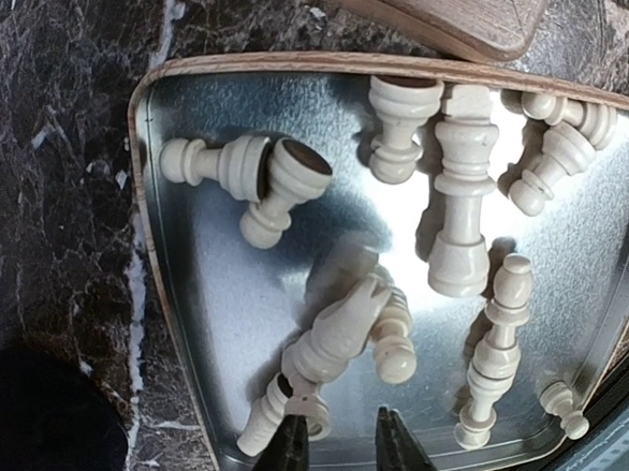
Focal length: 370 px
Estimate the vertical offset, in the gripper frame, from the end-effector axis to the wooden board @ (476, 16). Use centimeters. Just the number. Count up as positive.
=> 10.1
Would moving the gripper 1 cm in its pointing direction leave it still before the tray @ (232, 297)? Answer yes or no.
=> yes
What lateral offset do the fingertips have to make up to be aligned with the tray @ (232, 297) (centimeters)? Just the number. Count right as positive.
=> -3.4
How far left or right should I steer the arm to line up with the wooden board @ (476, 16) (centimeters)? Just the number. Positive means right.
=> 2.5
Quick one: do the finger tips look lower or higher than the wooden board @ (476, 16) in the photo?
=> lower
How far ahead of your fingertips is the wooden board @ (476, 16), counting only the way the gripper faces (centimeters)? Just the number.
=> 0.9
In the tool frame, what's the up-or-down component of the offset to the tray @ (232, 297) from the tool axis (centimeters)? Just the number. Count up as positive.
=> 2.4
